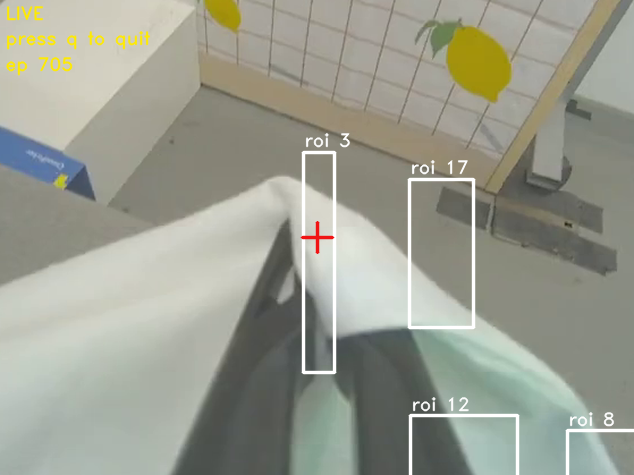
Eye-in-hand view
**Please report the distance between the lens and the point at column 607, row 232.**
About 31 inches

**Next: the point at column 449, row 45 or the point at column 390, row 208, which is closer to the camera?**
The point at column 449, row 45

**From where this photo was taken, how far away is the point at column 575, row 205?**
About 31 inches

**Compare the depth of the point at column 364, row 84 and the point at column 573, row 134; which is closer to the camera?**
The point at column 364, row 84

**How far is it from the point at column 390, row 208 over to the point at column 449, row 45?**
About 9 inches

